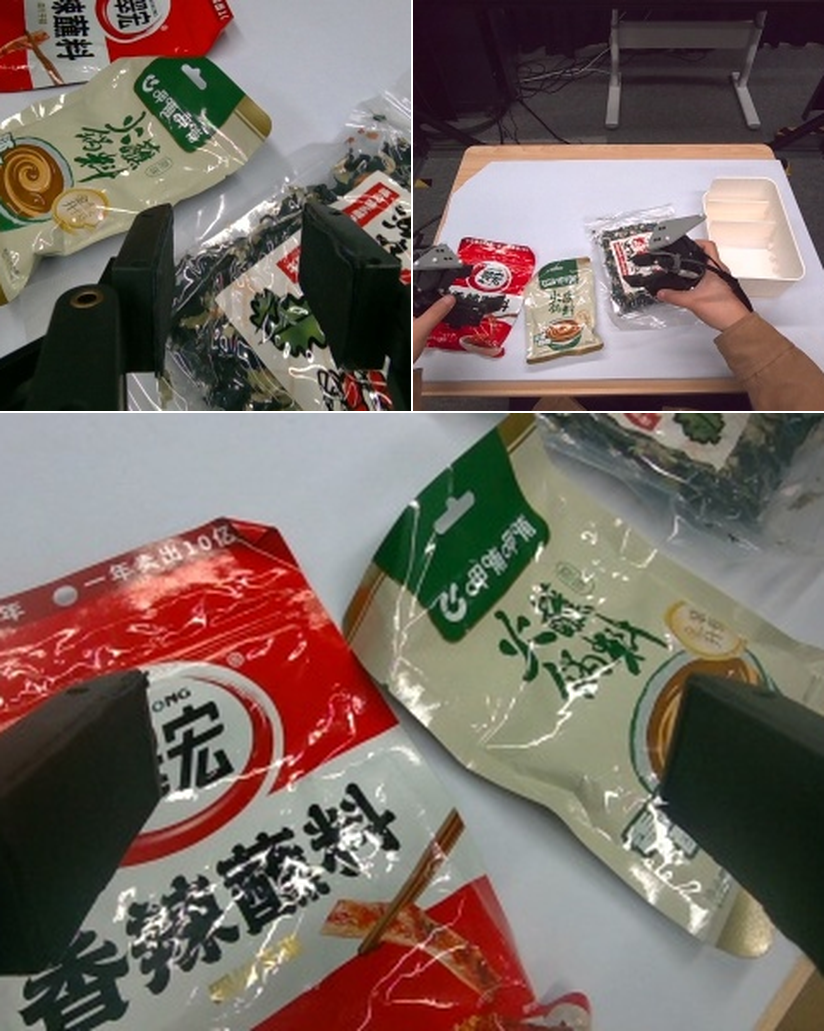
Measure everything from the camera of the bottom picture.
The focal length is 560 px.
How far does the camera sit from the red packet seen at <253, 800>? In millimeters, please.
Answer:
175 millimeters.
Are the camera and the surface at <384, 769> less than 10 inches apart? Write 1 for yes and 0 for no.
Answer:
1
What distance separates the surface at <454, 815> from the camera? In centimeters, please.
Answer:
18.3 centimeters.
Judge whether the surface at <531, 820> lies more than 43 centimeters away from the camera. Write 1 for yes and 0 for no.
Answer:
0
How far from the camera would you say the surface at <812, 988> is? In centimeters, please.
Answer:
18.6 centimeters.
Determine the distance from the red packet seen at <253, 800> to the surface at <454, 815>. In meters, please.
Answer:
0.065 meters.
